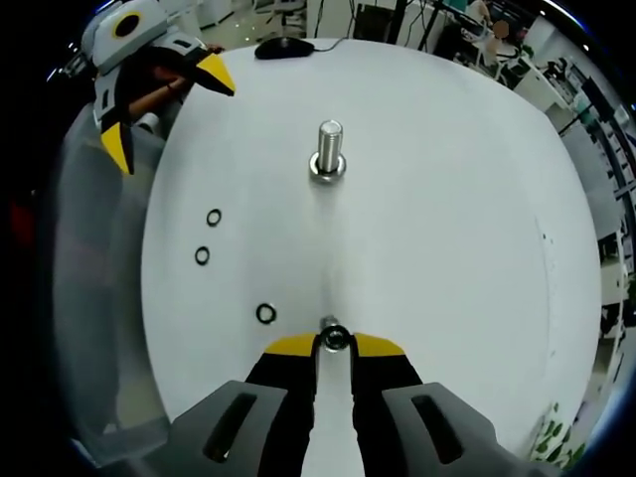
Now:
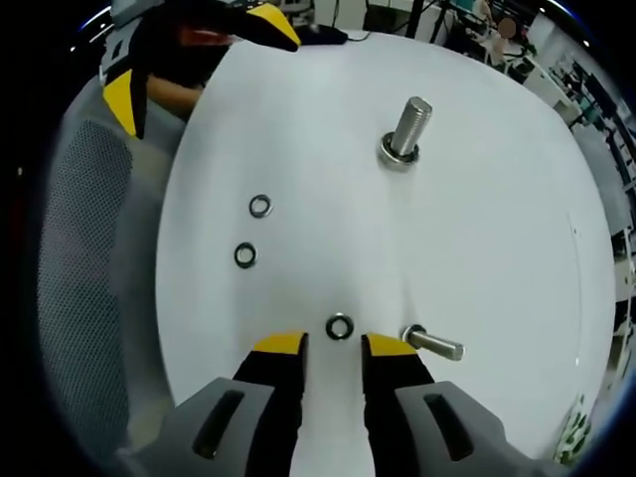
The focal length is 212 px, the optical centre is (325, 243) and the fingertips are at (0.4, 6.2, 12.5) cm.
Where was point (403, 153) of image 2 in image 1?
[329, 170]
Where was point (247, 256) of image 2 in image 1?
[204, 256]
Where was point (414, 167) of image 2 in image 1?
[344, 179]
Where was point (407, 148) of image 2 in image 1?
[331, 165]
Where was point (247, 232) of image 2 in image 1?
[205, 238]
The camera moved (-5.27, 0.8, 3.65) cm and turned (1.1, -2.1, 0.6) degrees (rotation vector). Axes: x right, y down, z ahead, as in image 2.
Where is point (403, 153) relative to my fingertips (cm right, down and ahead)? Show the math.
Same point in image 1: (329, 170)
Lens distortion: too large to triangulate
Depth ≈ 14.9 cm
Right of the camera ≈ 6.3 cm
Down from the camera ≈ -7.1 cm
From the fingertips = (right, down, depth) - fingertips = (6.3, -7.1, 14.9) - (0.4, 6.2, 12.5) = (5.9, -13.3, 2.4) cm
If I closed now, would that point be between the fingertips? no
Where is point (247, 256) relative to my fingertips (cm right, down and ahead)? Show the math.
Same point in image 1: (204, 256)
Lens distortion: too large to triangulate
Depth ≈ 14.7 cm
Right of the camera ≈ -5.6 cm
Down from the camera ≈ 1.0 cm
From the fingertips = (right, down, depth) - fingertips = (-5.6, 1.0, 14.7) - (0.4, 6.2, 12.5) = (-6.0, -5.2, 2.2) cm
If I closed now, would that point be between the fingertips? no
